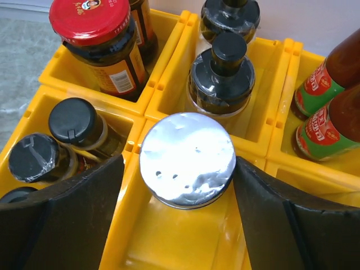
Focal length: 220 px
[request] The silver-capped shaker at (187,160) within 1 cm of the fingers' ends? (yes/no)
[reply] no
